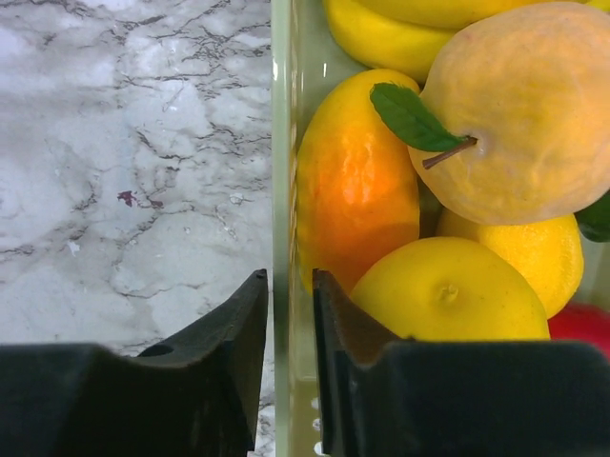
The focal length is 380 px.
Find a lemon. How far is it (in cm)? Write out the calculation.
Location: (441, 288)
Endpoints: (354, 288), (532, 288)
Apparent size = 532 − 354 = 178 px
Real size ≈ 6.0 cm
Depth = focal length × real size / apparent size = 380 × 6.0 / 178 = 12.8 cm
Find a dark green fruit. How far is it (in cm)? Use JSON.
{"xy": [594, 218], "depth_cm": 17.6}
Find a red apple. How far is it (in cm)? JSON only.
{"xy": [583, 323], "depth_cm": 18.9}
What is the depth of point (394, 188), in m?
0.160
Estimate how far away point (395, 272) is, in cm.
13.0
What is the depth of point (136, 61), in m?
0.190
